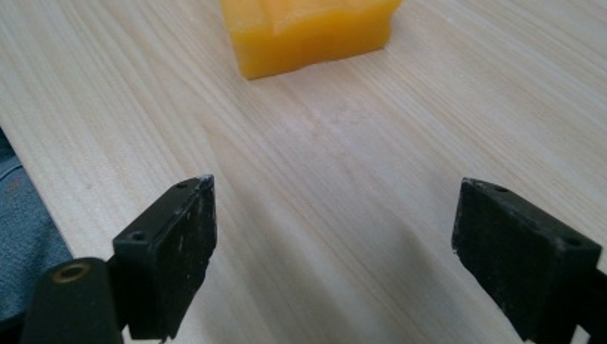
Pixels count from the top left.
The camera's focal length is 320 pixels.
Depth estimate for point [143, 201], please. Answer in metres. Tell me briefly. -> Looks like 0.127 meters.
how far away is the orange ridged block at [308, 26] from point [212, 169]
Answer in metres. Tell me briefly. -> About 0.069 meters, straight-line.
Estimate the distance from the camera to the orange ridged block at [308, 26]. Answer in metres. Tell me briefly. -> Roughly 0.126 meters.
